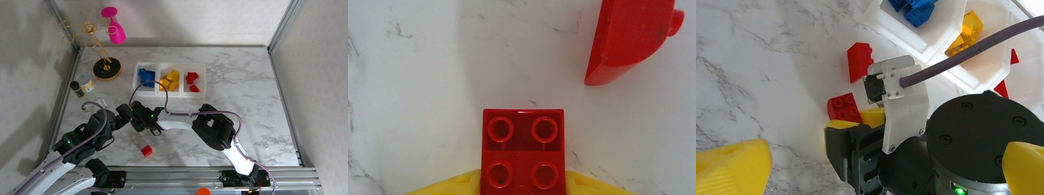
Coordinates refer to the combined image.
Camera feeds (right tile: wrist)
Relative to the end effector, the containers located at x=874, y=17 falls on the left.
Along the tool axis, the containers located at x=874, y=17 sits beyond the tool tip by 9.8 in.
